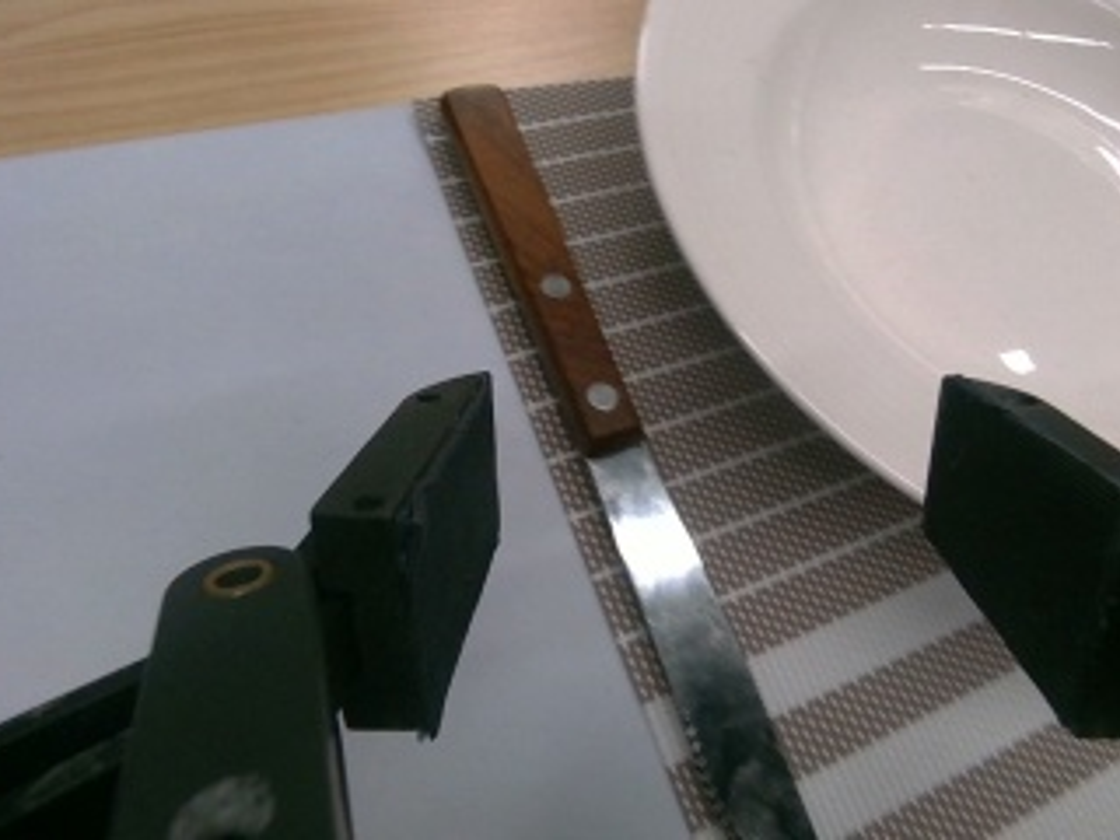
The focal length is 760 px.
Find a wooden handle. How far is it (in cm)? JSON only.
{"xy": [540, 264], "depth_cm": 16.7}
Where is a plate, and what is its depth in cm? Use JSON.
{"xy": [1030, 194], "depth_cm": 20.7}
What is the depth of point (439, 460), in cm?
7.9
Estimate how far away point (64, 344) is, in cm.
15.2
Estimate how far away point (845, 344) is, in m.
0.147
